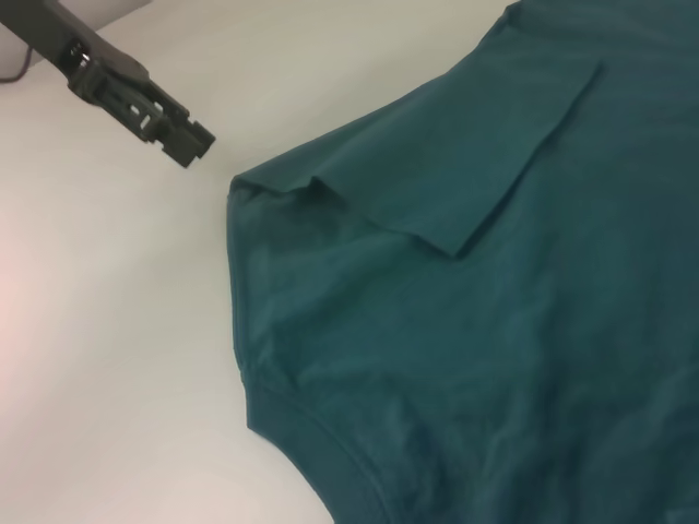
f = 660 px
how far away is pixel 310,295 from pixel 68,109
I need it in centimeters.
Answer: Approx. 37.2 centimeters.
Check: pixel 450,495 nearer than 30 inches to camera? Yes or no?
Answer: Yes.
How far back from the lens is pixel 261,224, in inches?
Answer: Approx. 17.4 inches.
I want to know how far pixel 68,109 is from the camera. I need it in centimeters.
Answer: Approx. 62.3 centimeters.
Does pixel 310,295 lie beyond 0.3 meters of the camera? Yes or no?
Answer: Yes.
